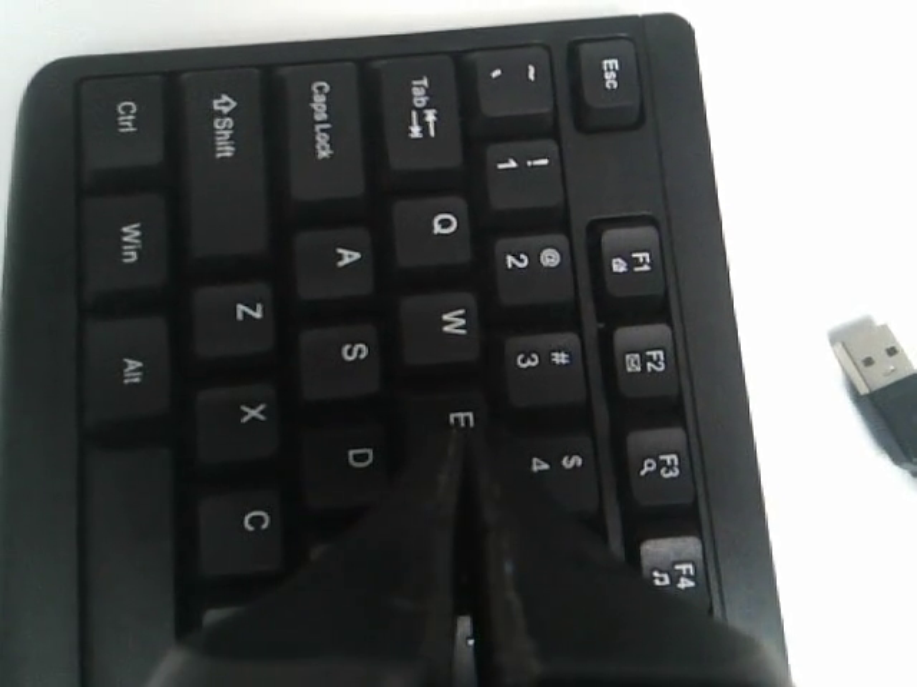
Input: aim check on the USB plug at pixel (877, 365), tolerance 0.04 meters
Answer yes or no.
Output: No
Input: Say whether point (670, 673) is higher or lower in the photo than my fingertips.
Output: Lower
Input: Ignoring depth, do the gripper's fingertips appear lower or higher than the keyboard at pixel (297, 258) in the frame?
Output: Lower
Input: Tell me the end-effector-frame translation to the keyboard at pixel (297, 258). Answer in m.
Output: Left: 0.032 meters, up: 0.037 meters, forward: 0.029 meters
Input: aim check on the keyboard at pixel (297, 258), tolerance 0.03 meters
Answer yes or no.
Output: No
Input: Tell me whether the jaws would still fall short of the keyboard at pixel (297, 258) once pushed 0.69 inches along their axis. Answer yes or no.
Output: Yes
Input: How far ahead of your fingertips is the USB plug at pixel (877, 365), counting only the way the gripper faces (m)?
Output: 0.040 meters
